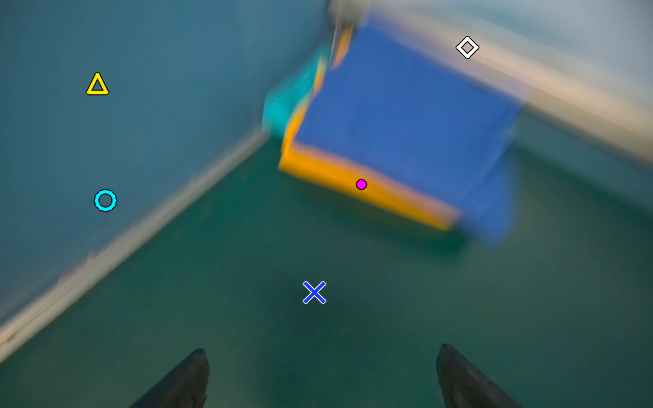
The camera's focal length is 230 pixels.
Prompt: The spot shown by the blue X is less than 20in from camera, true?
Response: yes

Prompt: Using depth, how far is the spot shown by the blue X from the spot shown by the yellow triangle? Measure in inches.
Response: 8.4

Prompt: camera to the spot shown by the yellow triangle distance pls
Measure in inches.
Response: 6.0

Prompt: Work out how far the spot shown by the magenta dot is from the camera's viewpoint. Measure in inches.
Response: 9.7

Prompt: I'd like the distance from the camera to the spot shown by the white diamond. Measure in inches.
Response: 12.7

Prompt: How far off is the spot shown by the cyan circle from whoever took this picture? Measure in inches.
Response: 7.3

